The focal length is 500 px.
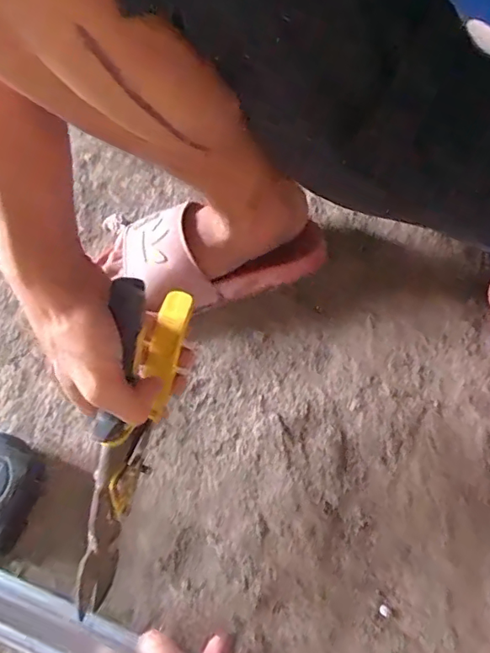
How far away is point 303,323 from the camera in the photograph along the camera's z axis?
493 mm

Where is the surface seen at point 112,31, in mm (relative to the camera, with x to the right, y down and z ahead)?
(-49, -108, 186)

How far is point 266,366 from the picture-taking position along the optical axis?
47.5 centimetres

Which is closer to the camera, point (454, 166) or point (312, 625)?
point (454, 166)

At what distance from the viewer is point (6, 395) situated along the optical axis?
0.47m

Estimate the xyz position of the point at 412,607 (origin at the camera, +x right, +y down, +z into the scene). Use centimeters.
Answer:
(12.7, 21.3, 38.4)

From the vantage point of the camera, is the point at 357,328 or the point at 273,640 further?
the point at 357,328

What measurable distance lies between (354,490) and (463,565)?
98 mm

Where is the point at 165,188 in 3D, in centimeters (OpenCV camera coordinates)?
(-9.0, -15.6, 57.1)

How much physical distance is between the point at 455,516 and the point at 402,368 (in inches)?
5.11

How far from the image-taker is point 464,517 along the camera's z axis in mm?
412

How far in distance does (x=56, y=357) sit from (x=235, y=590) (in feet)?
0.77

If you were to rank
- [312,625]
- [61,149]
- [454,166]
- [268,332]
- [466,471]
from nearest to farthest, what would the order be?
[61,149] → [454,166] → [312,625] → [466,471] → [268,332]

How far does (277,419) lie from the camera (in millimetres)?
451

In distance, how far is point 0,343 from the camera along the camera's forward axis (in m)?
0.49

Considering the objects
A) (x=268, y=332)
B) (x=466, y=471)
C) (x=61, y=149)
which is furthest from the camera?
(x=268, y=332)

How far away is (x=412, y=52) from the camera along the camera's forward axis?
31.3 centimetres

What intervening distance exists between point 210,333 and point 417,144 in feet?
0.80

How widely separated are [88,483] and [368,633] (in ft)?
0.84

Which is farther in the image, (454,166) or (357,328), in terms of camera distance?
(357,328)

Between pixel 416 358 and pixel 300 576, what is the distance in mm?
215

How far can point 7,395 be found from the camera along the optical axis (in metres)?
0.47

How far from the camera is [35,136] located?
11.74 inches
